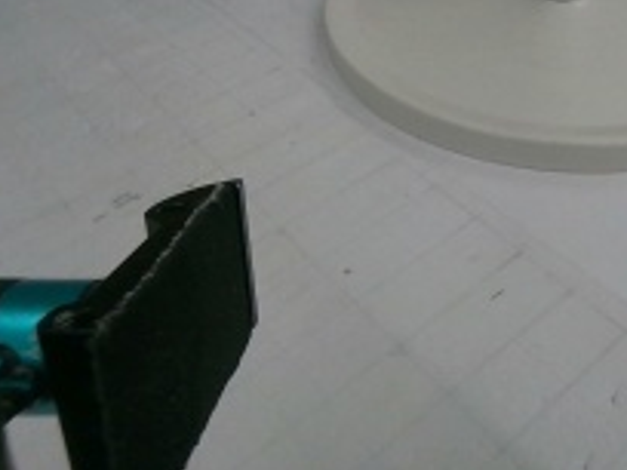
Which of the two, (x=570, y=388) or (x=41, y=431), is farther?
(x=41, y=431)

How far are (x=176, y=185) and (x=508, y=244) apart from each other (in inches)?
4.46

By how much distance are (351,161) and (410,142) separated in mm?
22

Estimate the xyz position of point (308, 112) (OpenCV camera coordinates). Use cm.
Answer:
(-0.1, -4.7, 25.6)

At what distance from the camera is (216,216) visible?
3.87 inches

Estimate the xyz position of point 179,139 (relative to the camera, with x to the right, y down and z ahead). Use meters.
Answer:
(-0.047, -0.035, 0.255)

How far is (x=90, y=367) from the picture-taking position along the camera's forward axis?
0.071m

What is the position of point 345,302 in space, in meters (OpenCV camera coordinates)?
(0.010, 0.019, 0.192)

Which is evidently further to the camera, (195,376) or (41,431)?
(41,431)

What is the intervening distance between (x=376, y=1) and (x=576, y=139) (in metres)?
0.120

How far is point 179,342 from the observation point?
0.087 meters

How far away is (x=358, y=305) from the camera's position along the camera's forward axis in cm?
19.1

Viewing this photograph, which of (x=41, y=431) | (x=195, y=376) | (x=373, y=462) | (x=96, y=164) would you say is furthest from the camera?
(x=96, y=164)

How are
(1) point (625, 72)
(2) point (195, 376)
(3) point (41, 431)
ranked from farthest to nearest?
1. (1) point (625, 72)
2. (3) point (41, 431)
3. (2) point (195, 376)

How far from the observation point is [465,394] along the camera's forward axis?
16.6cm

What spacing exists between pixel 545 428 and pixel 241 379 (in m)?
0.078

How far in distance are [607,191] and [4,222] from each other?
195 mm

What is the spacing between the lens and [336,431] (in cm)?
16.7

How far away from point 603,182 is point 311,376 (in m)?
0.112

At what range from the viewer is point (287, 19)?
0.305 meters

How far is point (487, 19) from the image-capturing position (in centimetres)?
26.3

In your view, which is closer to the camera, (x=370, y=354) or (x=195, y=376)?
(x=195, y=376)

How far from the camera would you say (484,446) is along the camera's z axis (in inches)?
6.15
